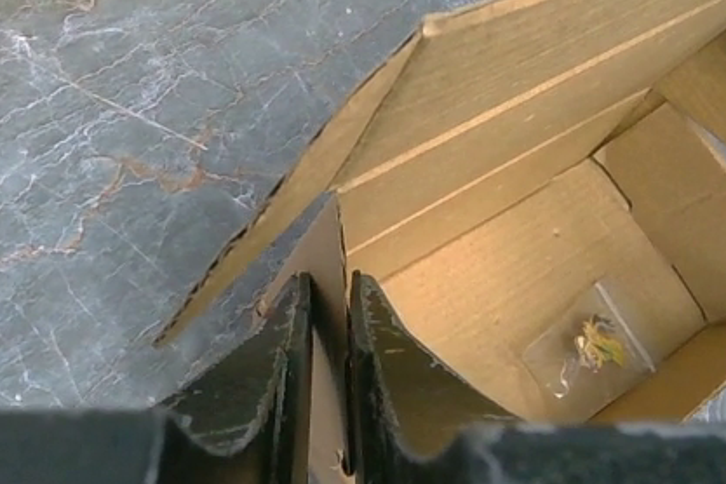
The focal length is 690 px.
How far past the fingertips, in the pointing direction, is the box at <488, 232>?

The box at <488, 232> is 8.9 cm ahead.

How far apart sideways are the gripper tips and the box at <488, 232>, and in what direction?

Close to 6.2 cm to the right.

